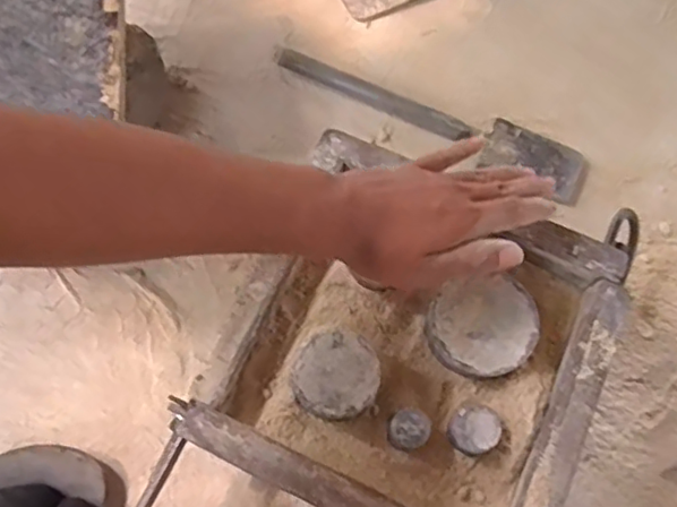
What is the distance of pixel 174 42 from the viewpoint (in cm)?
65.7

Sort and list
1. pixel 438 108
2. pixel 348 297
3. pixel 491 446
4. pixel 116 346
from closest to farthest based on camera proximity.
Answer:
pixel 491 446
pixel 348 297
pixel 116 346
pixel 438 108

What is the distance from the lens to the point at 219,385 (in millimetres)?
442

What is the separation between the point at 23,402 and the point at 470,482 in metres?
0.36

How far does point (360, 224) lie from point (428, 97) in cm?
29.4

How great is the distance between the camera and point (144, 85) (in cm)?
56.9

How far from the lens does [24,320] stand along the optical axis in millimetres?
562

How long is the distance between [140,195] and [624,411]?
1.421 feet

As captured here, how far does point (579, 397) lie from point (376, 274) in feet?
0.54

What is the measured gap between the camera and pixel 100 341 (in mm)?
560

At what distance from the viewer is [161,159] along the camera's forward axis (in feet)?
0.95

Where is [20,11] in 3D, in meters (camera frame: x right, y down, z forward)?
(-0.223, -0.169, 0.472)

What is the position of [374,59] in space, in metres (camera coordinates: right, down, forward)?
(0.035, -0.189, 0.656)

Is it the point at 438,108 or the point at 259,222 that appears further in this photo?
the point at 438,108

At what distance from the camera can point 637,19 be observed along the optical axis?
2.269 ft

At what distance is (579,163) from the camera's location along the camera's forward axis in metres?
0.62

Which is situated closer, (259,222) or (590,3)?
(259,222)

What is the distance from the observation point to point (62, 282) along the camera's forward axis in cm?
57.9

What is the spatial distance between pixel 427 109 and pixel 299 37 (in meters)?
0.15

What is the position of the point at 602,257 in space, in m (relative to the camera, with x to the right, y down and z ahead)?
(0.187, 0.003, 0.476)

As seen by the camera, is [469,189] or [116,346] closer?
[469,189]

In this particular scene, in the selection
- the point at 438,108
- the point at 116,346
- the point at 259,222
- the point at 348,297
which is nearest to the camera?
the point at 259,222
